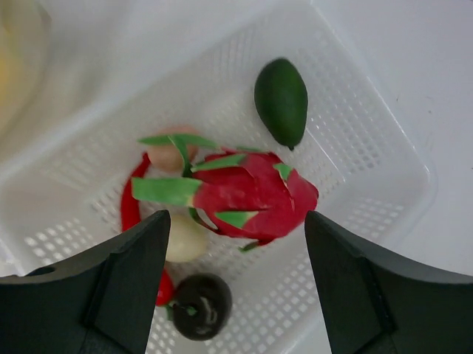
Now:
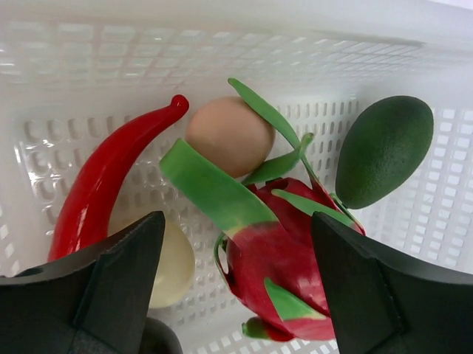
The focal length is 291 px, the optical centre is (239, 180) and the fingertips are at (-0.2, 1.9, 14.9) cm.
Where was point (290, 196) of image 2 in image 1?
[203, 166]
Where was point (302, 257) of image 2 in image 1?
[223, 190]
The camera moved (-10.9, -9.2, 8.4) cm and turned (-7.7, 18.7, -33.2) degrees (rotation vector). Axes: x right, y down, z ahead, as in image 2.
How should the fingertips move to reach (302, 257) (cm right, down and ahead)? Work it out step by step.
Match in image 1: (223, 190)
Lens distortion: small
With the camera's turn undone = (223, 190) rotated by (7.7, -18.7, 33.2) degrees = (136, 112)
Disparity in x = 136 - 302 = -166 px
Pixels from centre = 136 - 239 = -103 px
Depth = (focal length * move right - pixels from centre * move ahead) / disparity = (291 * (-10.9) - (-103) * 8.4) / (-166) = (-3171.9 - (-865.2)) / (-166) = -2306.7 / (-166) = 13.9 cm
Right of the camera = (x - centre x) * depth / focal length = (302 - 239) * 13.9 / 291 = 3.0 cm
Down from the camera = (y - centre y) * depth / focal length = (257 - 180) * 13.9 / 291 = 3.7 cm
Offset = (right, down, depth) - fingertips = (3.0, 3.7, 13.9) - (-0.2, 1.9, 14.9) = (3.2, 1.8, -1.0) cm
Would the fingertips close on that exact spot? maybe
